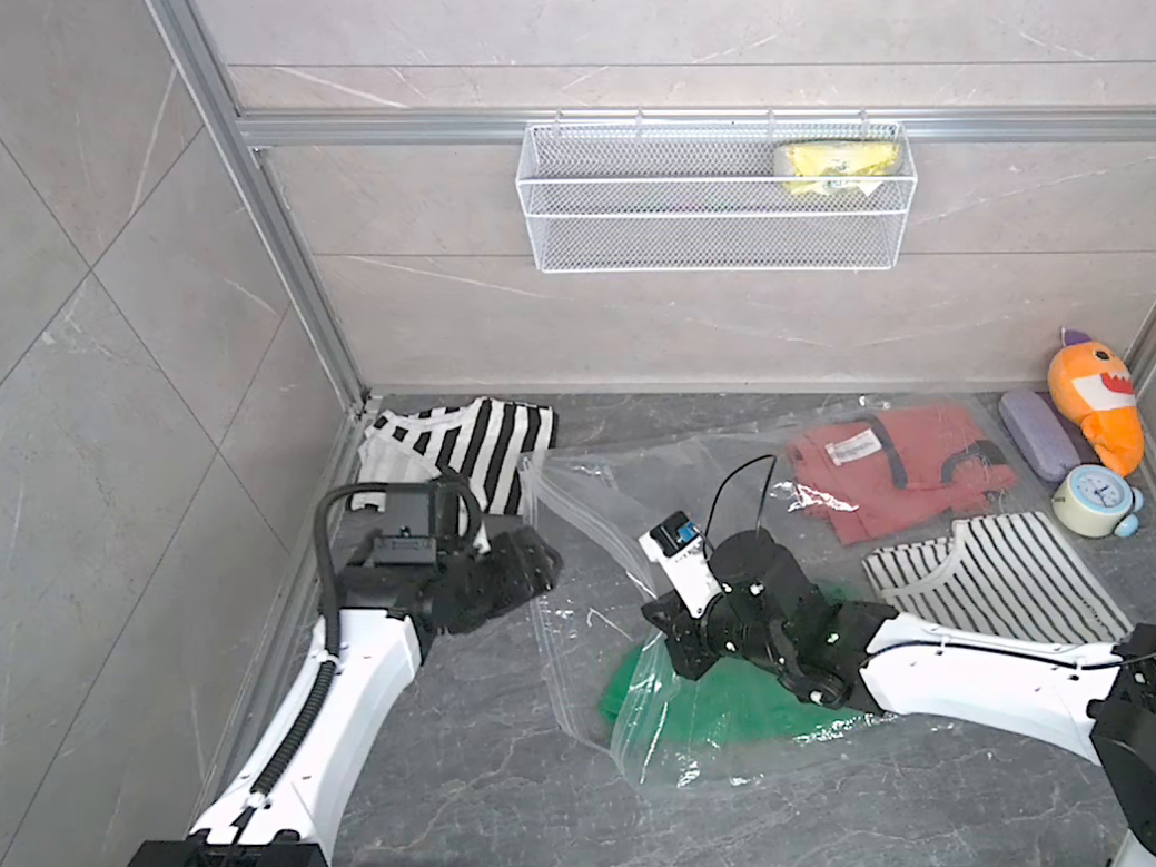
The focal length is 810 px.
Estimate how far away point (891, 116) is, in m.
0.921
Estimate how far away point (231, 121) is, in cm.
91.7
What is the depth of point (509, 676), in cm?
94.6
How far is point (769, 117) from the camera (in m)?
0.921
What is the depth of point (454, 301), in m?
1.148
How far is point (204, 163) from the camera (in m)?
0.913
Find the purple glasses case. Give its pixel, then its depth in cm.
(1031, 422), 115.7 cm
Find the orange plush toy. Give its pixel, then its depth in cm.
(1092, 387), 112.9 cm
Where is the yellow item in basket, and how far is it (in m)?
(813, 164), 0.856 m
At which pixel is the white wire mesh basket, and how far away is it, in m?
(781, 193), 0.908 m
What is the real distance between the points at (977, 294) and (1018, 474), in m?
0.259
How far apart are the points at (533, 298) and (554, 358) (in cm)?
11.2
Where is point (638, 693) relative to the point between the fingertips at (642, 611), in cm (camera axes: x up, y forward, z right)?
-8.4, -0.3, -0.4
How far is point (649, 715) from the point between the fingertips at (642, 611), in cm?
10.3
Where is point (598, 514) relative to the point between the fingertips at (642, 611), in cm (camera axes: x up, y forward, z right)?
9.6, 5.5, -5.3
